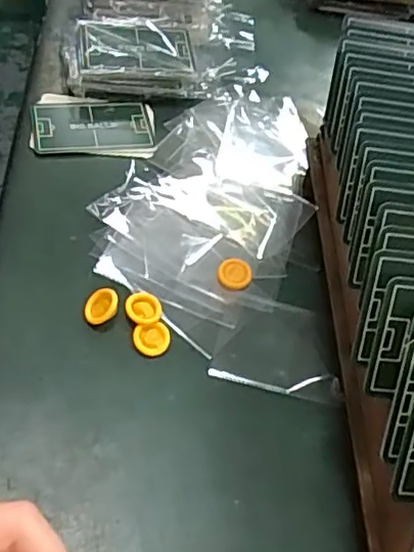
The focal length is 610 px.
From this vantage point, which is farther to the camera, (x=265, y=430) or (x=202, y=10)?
(x=202, y=10)

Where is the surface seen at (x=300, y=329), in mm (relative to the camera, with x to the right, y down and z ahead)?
(54, 31, 360)

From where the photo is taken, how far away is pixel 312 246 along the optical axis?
391 millimetres

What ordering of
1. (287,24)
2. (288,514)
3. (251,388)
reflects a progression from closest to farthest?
(288,514) < (251,388) < (287,24)

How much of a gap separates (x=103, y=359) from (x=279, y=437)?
0.100 metres

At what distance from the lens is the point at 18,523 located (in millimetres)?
189

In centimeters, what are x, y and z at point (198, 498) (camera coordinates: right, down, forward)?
(-0.4, 10.2, 29.5)

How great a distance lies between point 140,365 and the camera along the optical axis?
331 mm

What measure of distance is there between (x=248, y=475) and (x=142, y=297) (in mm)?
110

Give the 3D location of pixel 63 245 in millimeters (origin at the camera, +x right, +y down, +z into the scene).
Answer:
(-86, -18, 370)

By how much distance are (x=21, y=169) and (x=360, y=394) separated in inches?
10.04

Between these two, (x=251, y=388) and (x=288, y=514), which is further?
(x=251, y=388)

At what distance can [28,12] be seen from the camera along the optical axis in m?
1.862

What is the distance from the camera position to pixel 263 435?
1.043ft

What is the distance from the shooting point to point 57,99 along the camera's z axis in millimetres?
447

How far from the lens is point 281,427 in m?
0.322

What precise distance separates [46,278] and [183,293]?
0.260 feet

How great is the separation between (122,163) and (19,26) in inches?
67.39

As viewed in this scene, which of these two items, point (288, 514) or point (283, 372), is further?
point (283, 372)

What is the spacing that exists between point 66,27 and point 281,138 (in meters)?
0.195

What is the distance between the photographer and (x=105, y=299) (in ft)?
1.118

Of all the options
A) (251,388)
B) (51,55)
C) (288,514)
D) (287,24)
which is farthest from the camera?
(287,24)

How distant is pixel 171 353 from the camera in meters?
0.338
